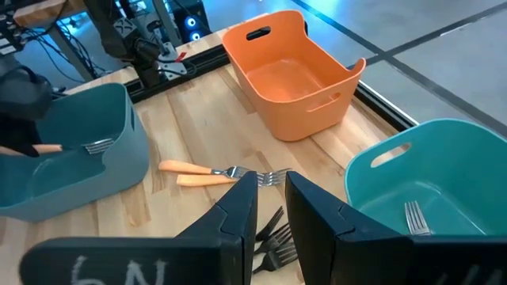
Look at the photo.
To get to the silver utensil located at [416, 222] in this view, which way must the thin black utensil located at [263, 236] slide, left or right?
right
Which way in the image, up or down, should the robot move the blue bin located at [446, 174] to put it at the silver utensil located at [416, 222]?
down
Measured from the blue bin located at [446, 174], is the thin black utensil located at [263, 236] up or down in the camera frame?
down
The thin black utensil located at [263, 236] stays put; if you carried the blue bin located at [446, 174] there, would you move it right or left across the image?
left
